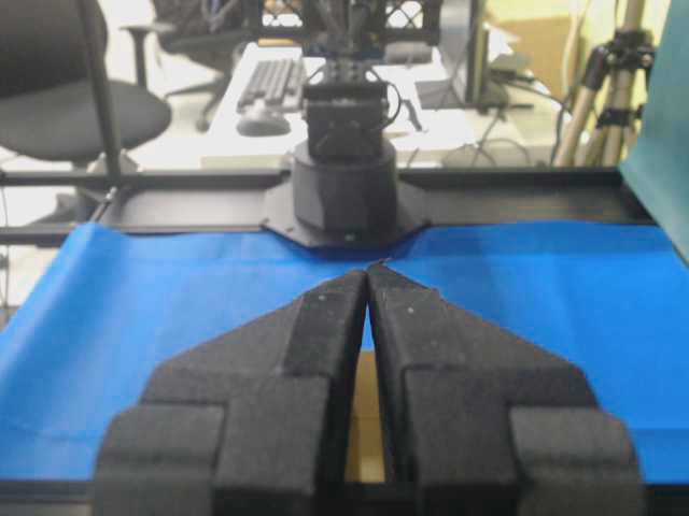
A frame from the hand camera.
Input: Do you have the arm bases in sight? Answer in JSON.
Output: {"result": true}
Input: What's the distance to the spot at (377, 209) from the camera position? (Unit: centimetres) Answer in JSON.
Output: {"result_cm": 77.1}
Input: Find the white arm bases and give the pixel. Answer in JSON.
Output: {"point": null}
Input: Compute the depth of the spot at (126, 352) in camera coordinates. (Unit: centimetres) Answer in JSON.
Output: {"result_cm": 62.1}
